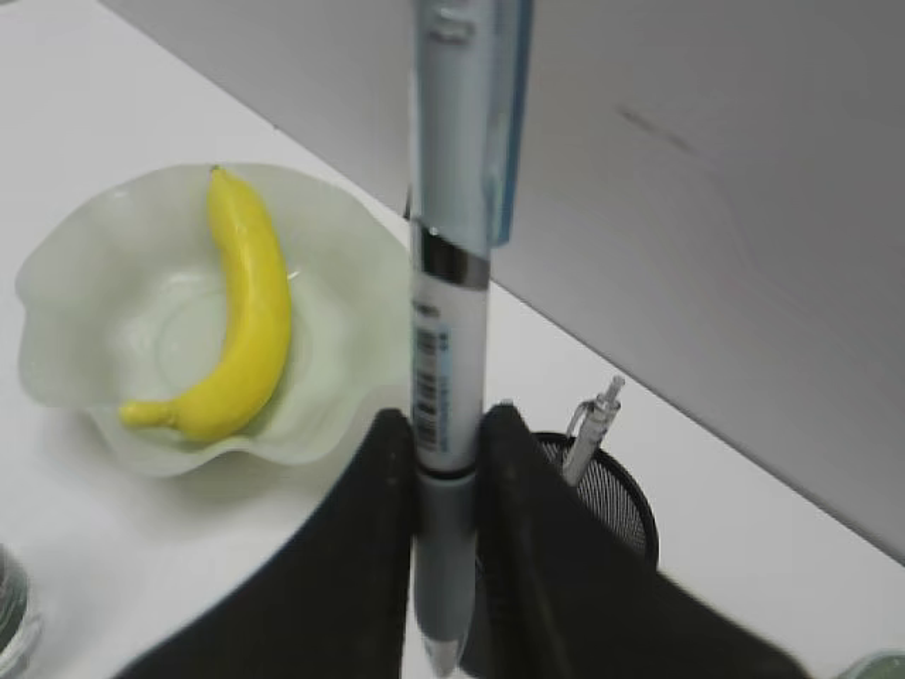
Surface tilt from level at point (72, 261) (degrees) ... 35
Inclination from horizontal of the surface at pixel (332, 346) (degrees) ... 22
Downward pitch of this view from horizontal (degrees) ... 51
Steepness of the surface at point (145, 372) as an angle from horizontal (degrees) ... 4
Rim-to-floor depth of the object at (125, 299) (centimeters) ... 5
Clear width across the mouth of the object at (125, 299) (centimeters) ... 20
